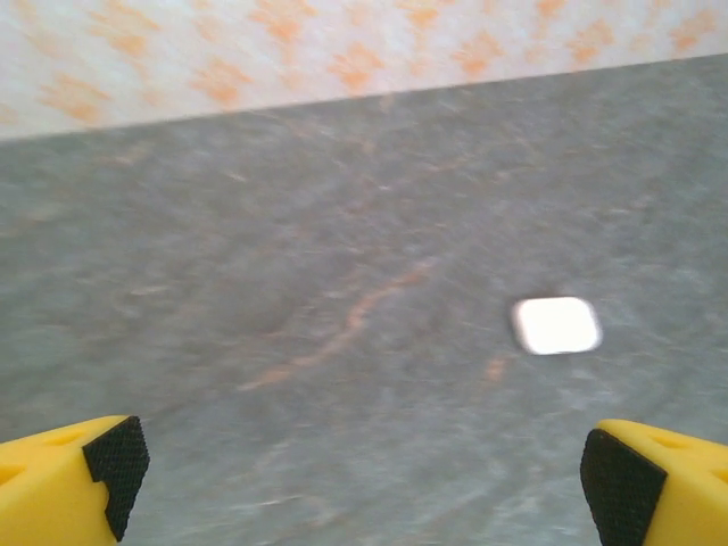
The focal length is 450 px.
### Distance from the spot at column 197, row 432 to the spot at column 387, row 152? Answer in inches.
12.4 in

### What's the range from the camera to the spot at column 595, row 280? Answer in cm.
38.4 cm

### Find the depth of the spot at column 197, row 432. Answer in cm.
30.5 cm

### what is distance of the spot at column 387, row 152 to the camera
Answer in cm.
46.2 cm

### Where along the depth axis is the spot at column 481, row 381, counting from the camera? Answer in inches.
13.0 in

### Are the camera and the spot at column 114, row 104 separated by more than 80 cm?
no

